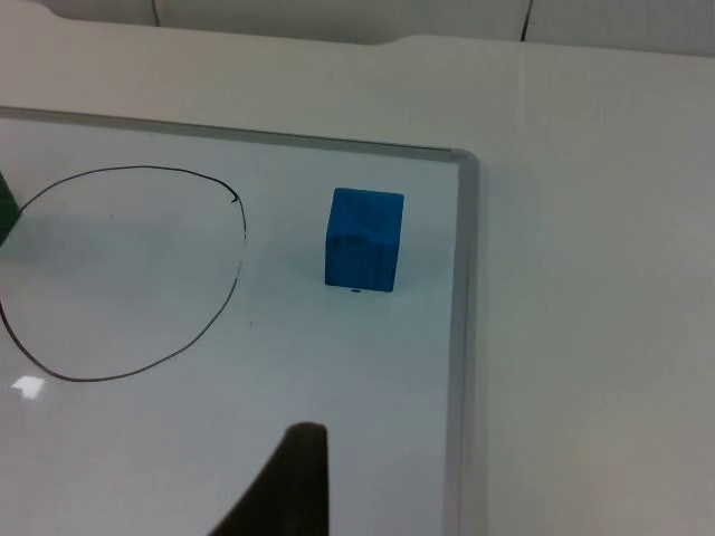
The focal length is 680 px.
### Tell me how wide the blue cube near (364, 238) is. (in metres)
0.048 m

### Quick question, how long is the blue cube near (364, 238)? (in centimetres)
Looks like 7.1 cm.

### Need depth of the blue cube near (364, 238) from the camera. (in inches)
Somewhere near 17.5 in.

